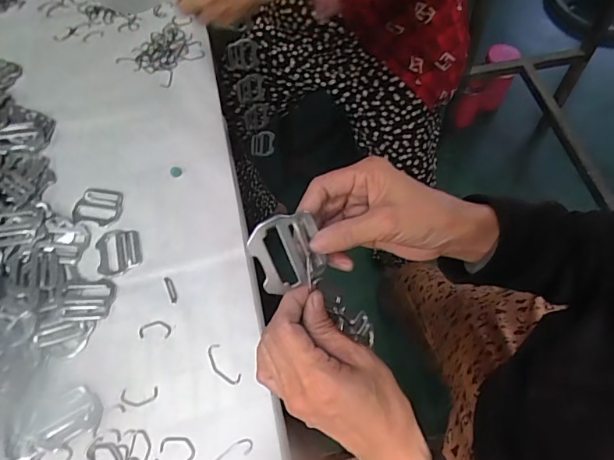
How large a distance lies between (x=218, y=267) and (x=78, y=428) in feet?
0.66

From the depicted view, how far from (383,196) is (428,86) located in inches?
21.22

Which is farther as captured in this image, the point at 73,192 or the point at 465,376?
the point at 73,192

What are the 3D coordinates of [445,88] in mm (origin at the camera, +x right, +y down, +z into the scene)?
(244, -250, 794)

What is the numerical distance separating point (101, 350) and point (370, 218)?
33.5 cm

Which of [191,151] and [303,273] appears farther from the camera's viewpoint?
[191,151]

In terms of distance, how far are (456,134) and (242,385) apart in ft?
4.34

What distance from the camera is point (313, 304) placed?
303 mm

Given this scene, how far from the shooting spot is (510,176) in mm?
1697

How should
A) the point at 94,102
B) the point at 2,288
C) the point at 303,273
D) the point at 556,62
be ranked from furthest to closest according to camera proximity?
1. the point at 556,62
2. the point at 94,102
3. the point at 2,288
4. the point at 303,273

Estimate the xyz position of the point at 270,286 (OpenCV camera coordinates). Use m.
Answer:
(-0.025, 0.039, 0.314)

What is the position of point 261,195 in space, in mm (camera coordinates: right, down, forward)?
(-110, -86, 1137)

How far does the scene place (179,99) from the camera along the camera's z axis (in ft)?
2.12

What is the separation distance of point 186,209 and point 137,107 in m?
0.19

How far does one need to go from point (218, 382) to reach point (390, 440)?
0.23m

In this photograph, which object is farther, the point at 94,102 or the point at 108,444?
the point at 94,102

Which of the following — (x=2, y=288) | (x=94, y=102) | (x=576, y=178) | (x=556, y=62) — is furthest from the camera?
(x=576, y=178)

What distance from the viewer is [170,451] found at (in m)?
0.43

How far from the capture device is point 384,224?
0.988 ft

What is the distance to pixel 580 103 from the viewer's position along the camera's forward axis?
4.971ft

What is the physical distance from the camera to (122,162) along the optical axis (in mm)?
591

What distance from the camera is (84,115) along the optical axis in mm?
637

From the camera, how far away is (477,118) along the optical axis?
1.52m
